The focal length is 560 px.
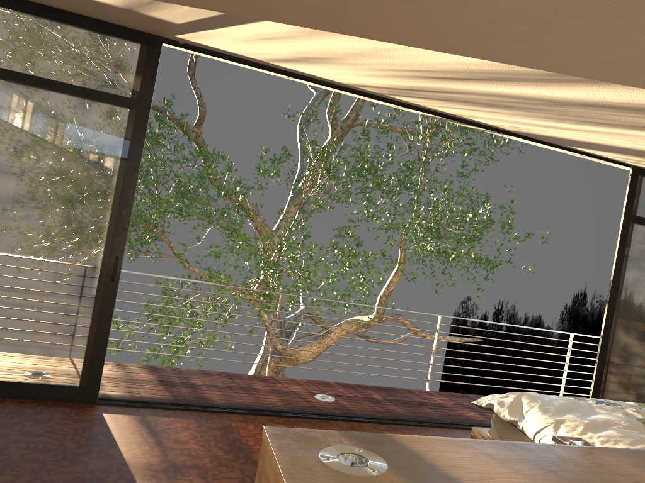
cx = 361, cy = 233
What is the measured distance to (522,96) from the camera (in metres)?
2.69

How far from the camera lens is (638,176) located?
198 inches

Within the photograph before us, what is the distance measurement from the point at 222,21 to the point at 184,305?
20.1 ft

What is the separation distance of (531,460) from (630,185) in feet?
14.1

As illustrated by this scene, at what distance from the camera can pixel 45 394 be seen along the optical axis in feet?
11.8

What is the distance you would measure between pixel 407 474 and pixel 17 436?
2.85 m

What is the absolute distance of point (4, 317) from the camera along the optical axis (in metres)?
3.52

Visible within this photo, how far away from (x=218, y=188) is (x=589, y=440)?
6414 mm

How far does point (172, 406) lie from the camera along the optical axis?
3.88 meters

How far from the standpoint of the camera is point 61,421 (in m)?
3.34

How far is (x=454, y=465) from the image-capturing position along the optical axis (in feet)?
3.91

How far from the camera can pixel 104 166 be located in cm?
365

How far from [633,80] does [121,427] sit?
332 cm

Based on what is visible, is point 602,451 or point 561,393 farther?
point 561,393

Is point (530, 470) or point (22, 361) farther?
point (22, 361)

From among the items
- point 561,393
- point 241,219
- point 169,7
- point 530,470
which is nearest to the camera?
point 530,470

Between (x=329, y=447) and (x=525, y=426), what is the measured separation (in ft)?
8.29

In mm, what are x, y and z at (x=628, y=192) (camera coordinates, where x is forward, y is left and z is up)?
(5000, -2403, 364)

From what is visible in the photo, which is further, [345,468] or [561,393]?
[561,393]

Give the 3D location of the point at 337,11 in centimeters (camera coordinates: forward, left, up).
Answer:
(202, 8, 81)

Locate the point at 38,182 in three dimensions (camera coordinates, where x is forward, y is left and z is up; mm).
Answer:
(3536, 2054, 321)

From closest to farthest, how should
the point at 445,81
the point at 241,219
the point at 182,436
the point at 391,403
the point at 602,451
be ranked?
1. the point at 602,451
2. the point at 445,81
3. the point at 182,436
4. the point at 391,403
5. the point at 241,219

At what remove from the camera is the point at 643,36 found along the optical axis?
1595 mm
